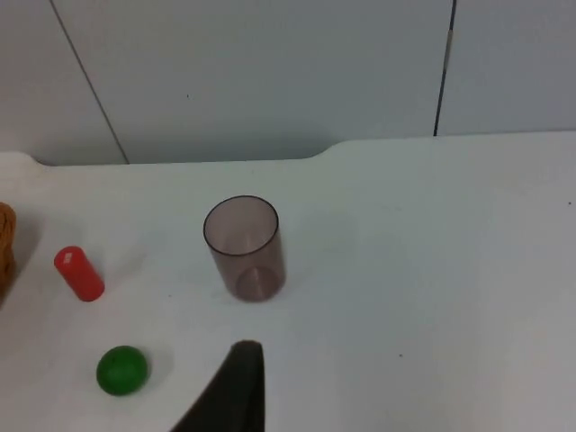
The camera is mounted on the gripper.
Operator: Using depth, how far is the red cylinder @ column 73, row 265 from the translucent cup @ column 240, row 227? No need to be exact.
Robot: Approx. 17 cm.
